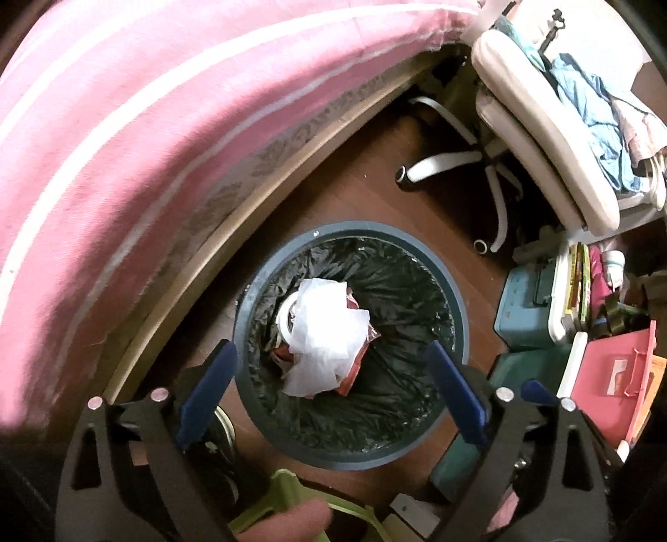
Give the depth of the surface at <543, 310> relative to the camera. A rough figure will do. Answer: ~53 cm.
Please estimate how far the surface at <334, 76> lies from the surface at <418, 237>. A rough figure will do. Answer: ~53 cm.
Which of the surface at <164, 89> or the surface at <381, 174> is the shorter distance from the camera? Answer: The surface at <164, 89>.
